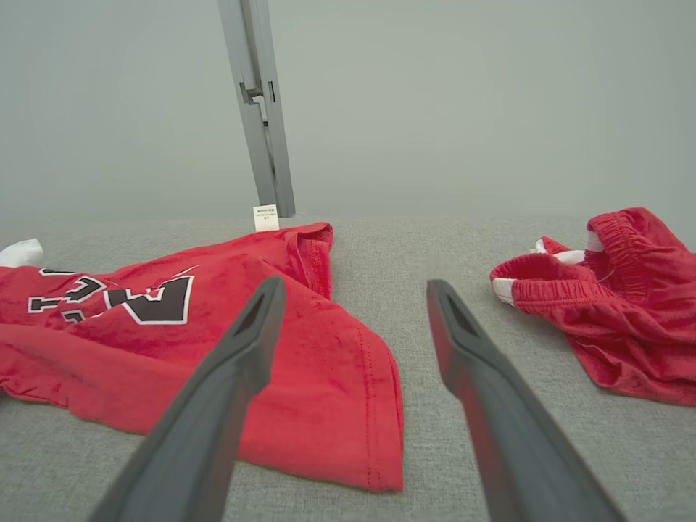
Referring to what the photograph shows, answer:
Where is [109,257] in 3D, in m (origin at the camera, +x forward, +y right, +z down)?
(0.379, -0.258, -0.004)

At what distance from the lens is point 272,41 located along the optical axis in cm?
60.7

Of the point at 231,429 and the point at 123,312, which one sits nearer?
the point at 231,429

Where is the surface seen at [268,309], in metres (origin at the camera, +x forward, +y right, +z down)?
(0.092, -0.021, 0.013)

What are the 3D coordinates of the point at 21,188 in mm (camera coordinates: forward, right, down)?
(770, -737, -163)

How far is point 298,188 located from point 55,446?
610 mm

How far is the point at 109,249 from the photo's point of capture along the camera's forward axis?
1.309 ft

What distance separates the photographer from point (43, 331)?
232 mm

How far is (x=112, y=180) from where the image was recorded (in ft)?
2.470

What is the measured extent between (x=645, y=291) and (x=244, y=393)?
0.271 m

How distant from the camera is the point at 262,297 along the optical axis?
0.319ft

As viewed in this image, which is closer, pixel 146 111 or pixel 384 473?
pixel 384 473

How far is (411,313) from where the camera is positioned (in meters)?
0.282

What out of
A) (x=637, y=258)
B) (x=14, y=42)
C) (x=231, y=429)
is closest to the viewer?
(x=231, y=429)

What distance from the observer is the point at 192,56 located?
0.622 m

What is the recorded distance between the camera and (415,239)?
1.267ft

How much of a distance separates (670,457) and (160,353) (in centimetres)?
30.9

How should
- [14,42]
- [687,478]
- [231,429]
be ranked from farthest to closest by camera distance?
1. [14,42]
2. [687,478]
3. [231,429]

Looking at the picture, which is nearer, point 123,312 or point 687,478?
point 687,478

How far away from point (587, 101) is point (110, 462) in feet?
2.687

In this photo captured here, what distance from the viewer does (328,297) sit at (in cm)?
28.5

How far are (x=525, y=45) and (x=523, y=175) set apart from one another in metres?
0.232

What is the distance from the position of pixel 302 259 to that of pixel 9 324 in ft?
0.723
